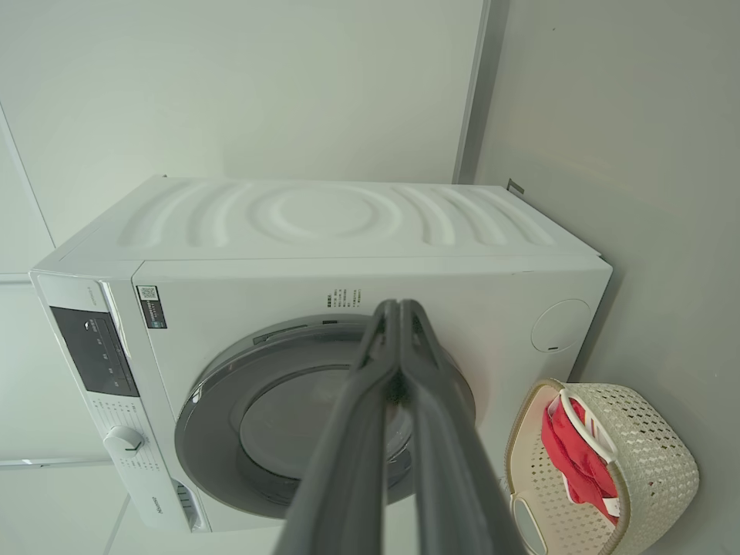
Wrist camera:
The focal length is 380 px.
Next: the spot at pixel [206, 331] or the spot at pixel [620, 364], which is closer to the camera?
the spot at pixel [206, 331]
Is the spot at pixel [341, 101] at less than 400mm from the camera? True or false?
false
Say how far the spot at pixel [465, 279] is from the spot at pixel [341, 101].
587mm
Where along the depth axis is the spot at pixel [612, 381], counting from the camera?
579mm
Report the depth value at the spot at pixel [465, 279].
490mm
